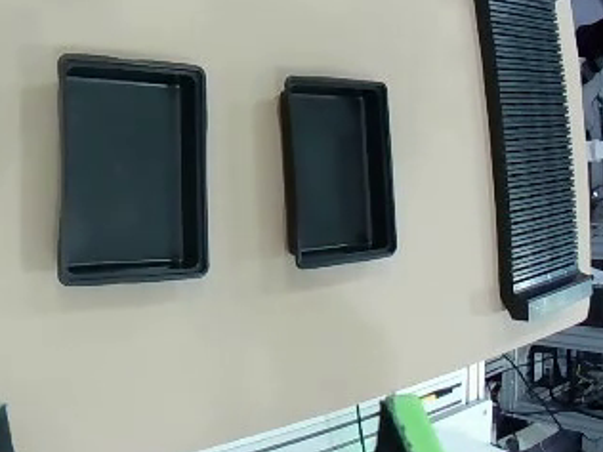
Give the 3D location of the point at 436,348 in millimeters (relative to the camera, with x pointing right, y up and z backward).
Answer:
(170, -152, -842)

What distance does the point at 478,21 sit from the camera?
88.6cm

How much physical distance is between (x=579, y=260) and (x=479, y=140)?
1.019 feet

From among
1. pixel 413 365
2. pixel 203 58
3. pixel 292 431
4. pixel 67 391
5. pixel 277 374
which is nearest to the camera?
pixel 67 391

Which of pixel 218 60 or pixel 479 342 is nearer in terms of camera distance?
pixel 218 60

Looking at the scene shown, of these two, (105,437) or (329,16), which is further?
(329,16)

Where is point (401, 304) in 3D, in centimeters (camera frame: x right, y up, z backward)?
(11.9, -9.2, -80.2)

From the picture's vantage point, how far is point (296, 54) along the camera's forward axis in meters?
0.701

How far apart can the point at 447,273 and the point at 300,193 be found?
0.251 meters

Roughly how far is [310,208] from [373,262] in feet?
0.358

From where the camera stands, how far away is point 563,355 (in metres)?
2.215

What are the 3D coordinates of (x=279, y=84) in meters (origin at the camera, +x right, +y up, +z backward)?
(-0.021, 0.143, -0.689)

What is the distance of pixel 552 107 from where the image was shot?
3.159ft

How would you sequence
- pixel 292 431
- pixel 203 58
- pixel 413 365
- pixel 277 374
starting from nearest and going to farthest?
pixel 203 58, pixel 277 374, pixel 413 365, pixel 292 431

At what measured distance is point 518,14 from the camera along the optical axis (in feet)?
2.988

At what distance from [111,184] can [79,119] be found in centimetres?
6.4

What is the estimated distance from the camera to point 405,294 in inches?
31.68

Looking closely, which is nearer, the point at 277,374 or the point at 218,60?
the point at 218,60

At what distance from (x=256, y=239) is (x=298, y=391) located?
0.171 metres

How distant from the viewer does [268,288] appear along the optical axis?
684 mm

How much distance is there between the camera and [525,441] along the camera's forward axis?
2295mm

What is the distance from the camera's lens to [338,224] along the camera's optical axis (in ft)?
2.423

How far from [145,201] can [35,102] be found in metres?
0.133
